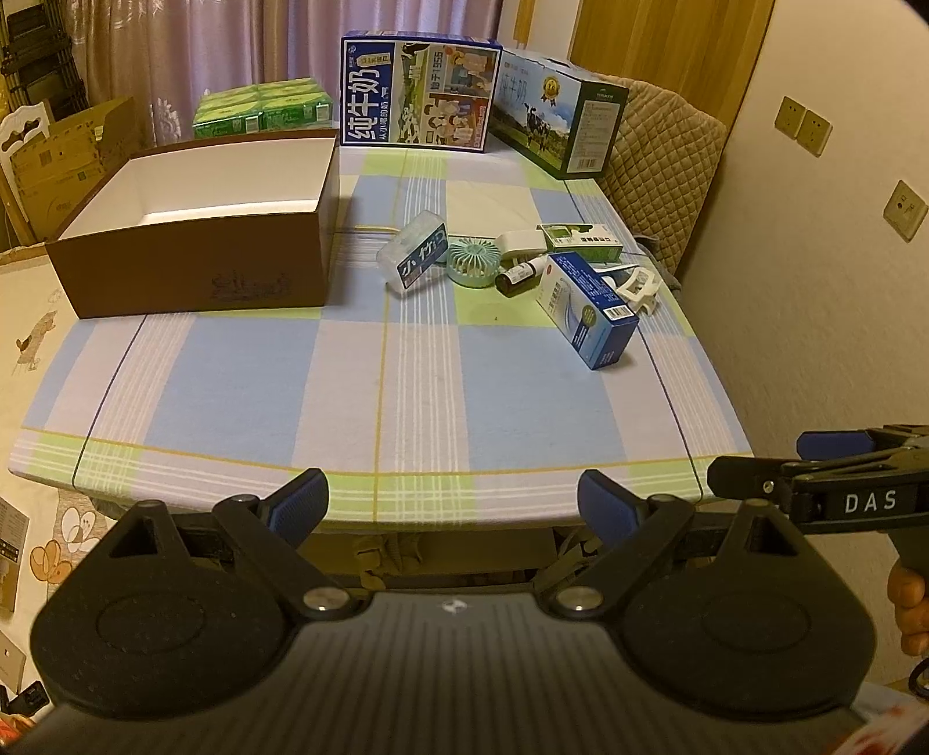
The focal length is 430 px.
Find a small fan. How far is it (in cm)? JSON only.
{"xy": [472, 266], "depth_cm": 48.8}
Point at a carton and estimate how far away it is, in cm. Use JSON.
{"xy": [411, 90], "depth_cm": 65.9}
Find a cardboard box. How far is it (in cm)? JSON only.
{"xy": [230, 221], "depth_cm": 35.2}
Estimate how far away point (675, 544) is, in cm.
7.6
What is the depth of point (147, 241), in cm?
34.3
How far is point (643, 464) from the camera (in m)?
0.367
